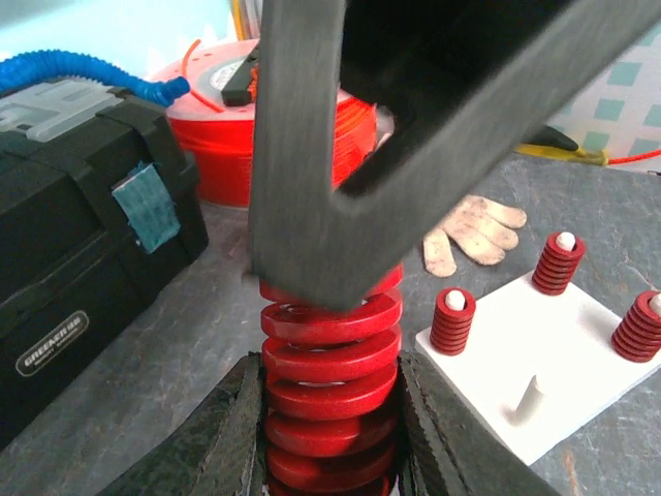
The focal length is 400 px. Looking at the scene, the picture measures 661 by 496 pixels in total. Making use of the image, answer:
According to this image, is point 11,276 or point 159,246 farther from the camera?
point 159,246

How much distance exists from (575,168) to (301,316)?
581mm

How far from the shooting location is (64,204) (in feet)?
0.984

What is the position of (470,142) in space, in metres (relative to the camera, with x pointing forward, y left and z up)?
(0.054, -0.018, 0.015)

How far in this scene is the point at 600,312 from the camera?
1.177 ft

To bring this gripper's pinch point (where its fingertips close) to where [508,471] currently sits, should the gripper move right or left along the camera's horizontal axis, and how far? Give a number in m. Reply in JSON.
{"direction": "right", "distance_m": 0.022}

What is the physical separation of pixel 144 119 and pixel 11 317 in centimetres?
18.6

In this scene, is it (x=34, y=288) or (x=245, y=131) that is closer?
(x=34, y=288)

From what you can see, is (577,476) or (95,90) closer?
(577,476)

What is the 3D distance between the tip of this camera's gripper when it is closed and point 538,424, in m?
0.262

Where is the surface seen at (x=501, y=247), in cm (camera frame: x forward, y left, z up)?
(43.7, -17.9, 0.6)

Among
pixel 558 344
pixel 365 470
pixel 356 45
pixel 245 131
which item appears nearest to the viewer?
pixel 365 470

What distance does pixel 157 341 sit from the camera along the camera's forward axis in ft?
1.262

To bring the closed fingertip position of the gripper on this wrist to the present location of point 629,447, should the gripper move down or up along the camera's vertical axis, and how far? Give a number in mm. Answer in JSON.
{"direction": "down", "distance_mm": 104}

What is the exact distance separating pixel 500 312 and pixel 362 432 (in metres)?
0.320

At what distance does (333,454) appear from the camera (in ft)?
0.250

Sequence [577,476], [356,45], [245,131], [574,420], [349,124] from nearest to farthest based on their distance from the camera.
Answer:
[356,45], [577,476], [574,420], [245,131], [349,124]

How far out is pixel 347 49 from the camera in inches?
4.57

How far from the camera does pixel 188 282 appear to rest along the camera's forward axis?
440 millimetres

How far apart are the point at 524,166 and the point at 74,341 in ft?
1.848

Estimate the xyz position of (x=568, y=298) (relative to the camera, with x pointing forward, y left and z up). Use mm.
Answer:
(371, -215, -42)

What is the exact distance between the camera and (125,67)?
531 mm

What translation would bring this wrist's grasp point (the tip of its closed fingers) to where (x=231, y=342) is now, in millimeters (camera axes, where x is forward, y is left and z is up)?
(283, 100, -51)

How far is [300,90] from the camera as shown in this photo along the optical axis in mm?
54

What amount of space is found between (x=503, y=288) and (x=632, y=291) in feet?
0.403

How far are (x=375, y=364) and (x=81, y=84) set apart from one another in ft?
1.451

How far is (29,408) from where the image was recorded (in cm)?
32.2
